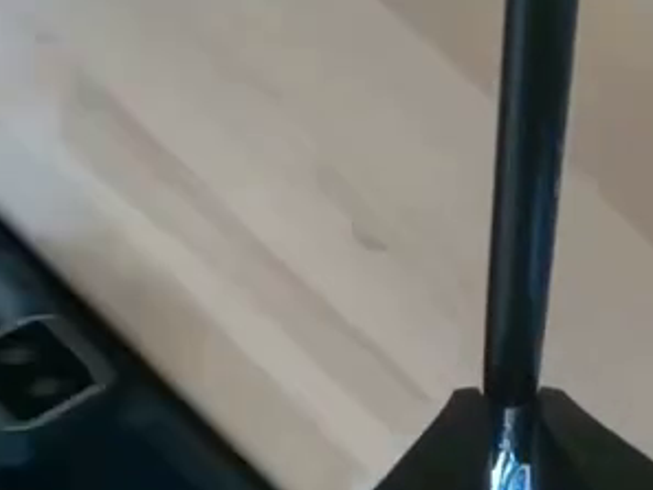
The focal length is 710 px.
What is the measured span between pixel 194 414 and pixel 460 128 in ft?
0.560

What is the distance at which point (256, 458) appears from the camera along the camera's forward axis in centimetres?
29.3

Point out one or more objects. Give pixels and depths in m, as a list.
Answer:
- thin dark brush [522,150]: 0.084 m

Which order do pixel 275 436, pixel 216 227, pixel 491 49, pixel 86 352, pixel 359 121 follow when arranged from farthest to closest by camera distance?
pixel 86 352
pixel 275 436
pixel 216 227
pixel 359 121
pixel 491 49

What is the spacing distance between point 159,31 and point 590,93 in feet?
0.455

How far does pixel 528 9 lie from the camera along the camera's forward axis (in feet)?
0.260

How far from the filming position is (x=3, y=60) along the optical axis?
0.939 ft

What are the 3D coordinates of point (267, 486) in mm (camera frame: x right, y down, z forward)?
(-24, 99, 295)

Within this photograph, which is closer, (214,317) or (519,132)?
(519,132)

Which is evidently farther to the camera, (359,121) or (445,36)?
(359,121)

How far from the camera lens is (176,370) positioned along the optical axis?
0.298 meters

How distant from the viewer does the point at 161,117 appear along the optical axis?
25.6cm

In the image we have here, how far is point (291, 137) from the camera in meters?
0.231

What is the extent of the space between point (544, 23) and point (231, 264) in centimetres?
19.4

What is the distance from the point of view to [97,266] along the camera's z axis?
29.9 cm

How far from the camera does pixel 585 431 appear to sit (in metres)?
0.083

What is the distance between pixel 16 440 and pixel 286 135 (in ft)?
0.529

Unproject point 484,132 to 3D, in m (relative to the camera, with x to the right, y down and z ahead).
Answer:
(0.044, -0.031, 0.196)
